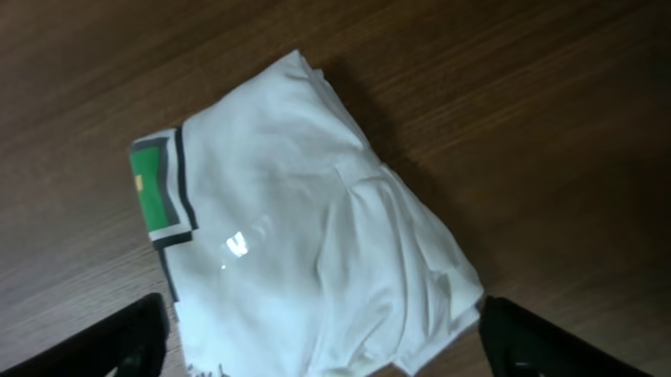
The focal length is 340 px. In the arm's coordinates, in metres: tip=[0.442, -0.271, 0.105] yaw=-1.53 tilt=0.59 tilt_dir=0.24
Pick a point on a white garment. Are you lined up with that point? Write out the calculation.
White garment: pixel (329, 289)
Spot straight below the gripper: (354, 276)
Gap right in the picture ~ -0.013 m
Gap up in the picture ~ -0.006 m
Picture right, in the arm's axes = (cos(yaw), sin(yaw)) = (cos(-1.53), sin(-1.53)) = (0.041, -0.999)
Picture up, in the arm's axes = (-sin(yaw), cos(yaw)) = (0.999, 0.041)
Move = gap right * picture right + gap up * picture up = -0.013 * (0.041, -0.999) + (-0.006) * (0.999, 0.041) = (-0.007, 0.013) m
Target = tip + move = (0.442, -0.271) + (-0.007, 0.013) = (0.435, -0.258) m
Length of the move = sqrt((-0.007)**2 + 0.013**2) = 0.015 m
Lined up (within 0.02 m)? 0.015 < 0.02, so yes
